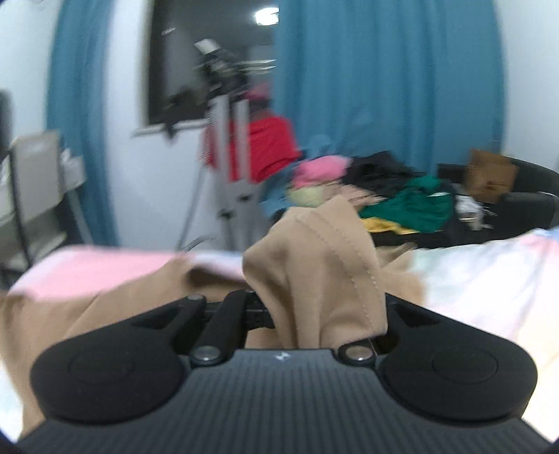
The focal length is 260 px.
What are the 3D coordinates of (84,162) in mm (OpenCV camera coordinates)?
(-1210, -335, 1199)

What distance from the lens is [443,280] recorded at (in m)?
0.299

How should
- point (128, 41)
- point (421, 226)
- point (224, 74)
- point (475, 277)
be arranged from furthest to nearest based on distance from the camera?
point (128, 41), point (421, 226), point (224, 74), point (475, 277)

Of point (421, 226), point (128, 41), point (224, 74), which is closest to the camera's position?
point (224, 74)

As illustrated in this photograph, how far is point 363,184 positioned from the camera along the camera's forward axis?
40.78 inches

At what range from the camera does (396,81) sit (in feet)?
3.852

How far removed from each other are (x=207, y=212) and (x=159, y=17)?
133.5cm

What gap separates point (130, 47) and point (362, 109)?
4.706 feet

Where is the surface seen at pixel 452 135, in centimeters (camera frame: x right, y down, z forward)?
(98.5, -48.3, 123.9)

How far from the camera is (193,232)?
145.9cm

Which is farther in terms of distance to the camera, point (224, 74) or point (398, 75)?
point (398, 75)

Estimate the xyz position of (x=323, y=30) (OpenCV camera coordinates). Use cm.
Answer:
(19.8, -95.1, 106.4)

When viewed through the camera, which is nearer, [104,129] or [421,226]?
[421,226]

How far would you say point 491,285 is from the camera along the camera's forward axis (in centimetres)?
27.3

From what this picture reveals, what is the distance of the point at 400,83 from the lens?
46.36 inches

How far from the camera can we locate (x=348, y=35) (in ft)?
3.522

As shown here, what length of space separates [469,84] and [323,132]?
1.010m

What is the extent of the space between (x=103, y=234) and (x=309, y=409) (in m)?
1.814

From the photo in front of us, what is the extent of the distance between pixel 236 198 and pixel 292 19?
3.167ft

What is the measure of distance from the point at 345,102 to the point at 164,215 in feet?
3.952

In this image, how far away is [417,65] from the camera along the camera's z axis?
1.118m

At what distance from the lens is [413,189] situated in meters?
0.958

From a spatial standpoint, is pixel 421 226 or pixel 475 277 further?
pixel 421 226
